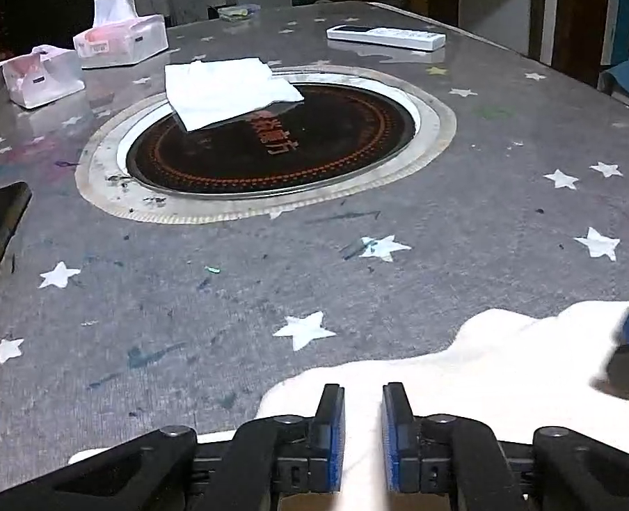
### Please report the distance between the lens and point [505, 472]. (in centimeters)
7.7

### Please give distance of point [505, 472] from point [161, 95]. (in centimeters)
53.7

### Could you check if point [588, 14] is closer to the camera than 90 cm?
No

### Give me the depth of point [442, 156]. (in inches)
13.8

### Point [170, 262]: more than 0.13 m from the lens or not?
Yes

